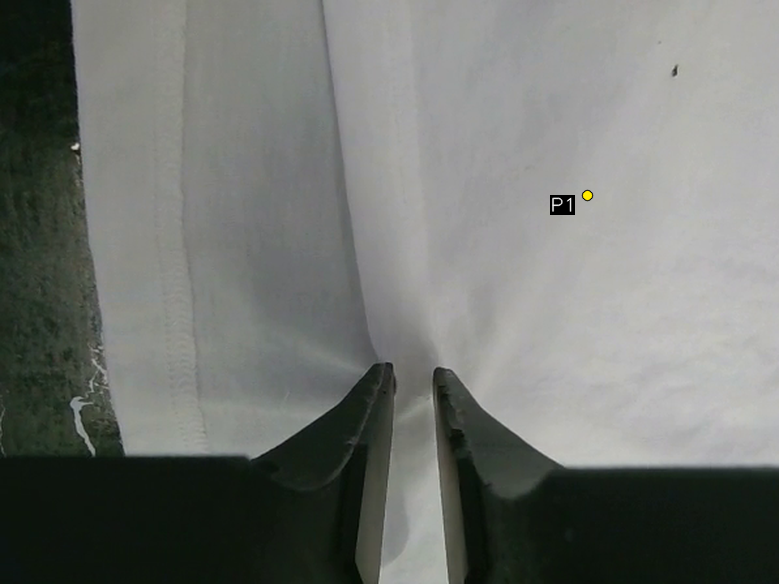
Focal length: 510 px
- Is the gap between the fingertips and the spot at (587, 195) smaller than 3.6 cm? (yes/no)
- no
